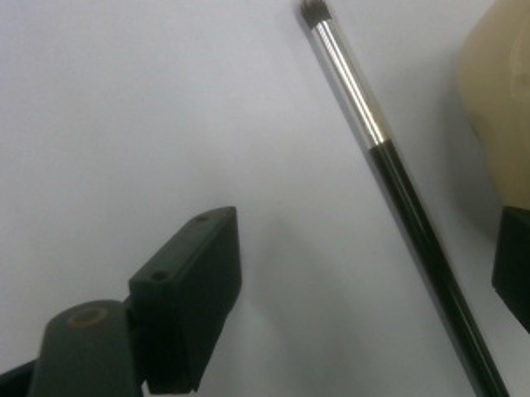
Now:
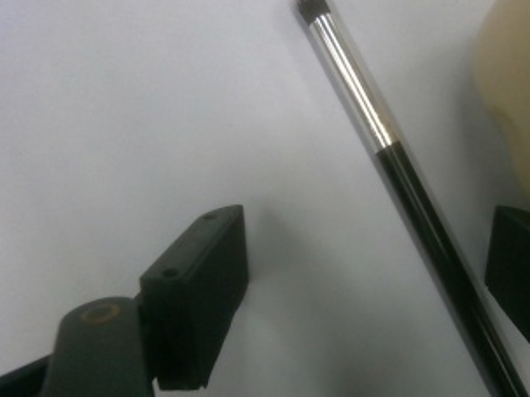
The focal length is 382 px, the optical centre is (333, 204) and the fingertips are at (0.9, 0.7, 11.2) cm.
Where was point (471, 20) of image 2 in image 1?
[456, 33]
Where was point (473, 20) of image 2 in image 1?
[458, 33]
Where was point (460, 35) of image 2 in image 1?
[445, 47]
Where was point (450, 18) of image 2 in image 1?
[437, 31]
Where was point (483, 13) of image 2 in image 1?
[465, 28]
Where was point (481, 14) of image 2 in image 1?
[464, 29]
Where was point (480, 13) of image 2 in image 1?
[462, 28]
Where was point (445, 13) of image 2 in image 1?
[432, 26]
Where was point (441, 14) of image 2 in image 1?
[429, 28]
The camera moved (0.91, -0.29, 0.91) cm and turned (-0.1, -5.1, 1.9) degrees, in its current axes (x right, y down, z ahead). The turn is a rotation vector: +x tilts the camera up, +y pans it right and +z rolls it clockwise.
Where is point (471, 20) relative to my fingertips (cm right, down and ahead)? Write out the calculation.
Match in image 1: (456, 33)
Lens distortion: small
Without the rotation = (456, 33) rotated by (0.1, 5.1, -1.9) degrees = (489, 22)
Parallax in x = 489 - 471 = 18 px
Pixels from centre = 489 - 333 = 156 px
Depth = (focal length * move right - pixels from centre * move ahead) / parallax = (382 * 0.91 - 156 * 0.91) / 18 = (347.62 - 141.96) / 18 = 205.66 / 18 = 11.4 cm
Right of the camera = (x - centre x) * depth / focal length = (471 - 333) * 11.4 / 382 = 4.1 cm
Down from the camera = (y - centre y) * depth / focal length = (20 - 204) * 11.4 / 382 = -5.5 cm
From the fingertips = (right, down, depth) - fingertips = (4.1, -5.5, 11.4) - (0.9, 0.7, 11.2) = (3.2, -6.2, 0.2) cm
Between the fingers? no
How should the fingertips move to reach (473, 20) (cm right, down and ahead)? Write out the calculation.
Match in image 1: (458, 33)
Lens distortion: small
Without the rotation = (458, 33) rotated by (0.1, 5.1, -1.9) degrees = (491, 22)
Parallax in x = 491 - 473 = 18 px
Pixels from centre = 491 - 333 = 158 px
Depth = (focal length * move right - pixels from centre * move ahead) / parallax = (382 * 0.91 - 158 * 0.91) / 18 = (347.62 - 143.78) / 18 = 203.84 / 18 = 11.3 cm
Right of the camera = (x - centre x) * depth / focal length = (473 - 333) * 11.3 / 382 = 4.1 cm
Down from the camera = (y - centre y) * depth / focal length = (20 - 204) * 11.3 / 382 = -5.4 cm
From the fingertips = (right, down, depth) - fingertips = (4.1, -5.4, 11.3) - (0.9, 0.7, 11.2) = (3.2, -6.1, 0.1) cm
Between the fingers? no
